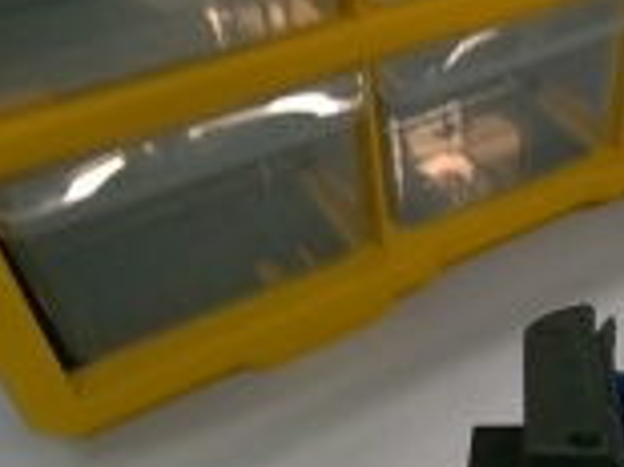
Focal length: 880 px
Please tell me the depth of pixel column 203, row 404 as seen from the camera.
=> 33.1 cm
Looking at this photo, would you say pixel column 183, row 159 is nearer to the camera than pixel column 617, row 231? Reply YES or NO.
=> YES
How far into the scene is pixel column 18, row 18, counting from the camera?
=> 25.4 cm
